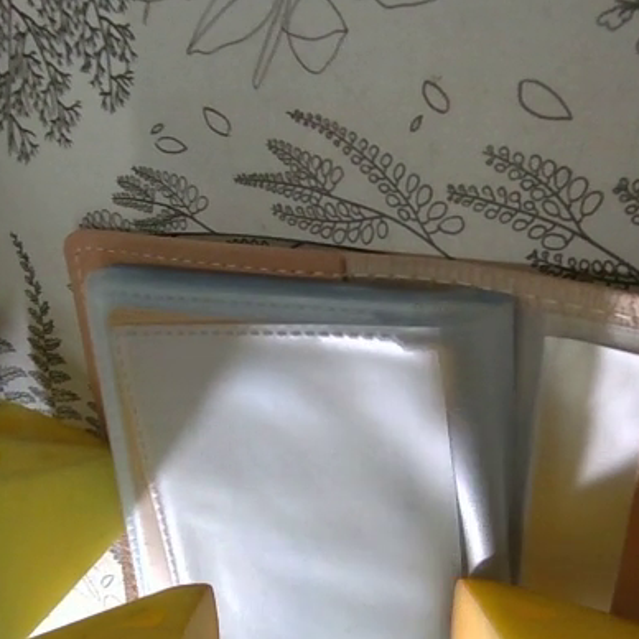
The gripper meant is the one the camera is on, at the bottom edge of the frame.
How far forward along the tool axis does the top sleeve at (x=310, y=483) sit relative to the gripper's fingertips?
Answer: approximately 1.1 cm
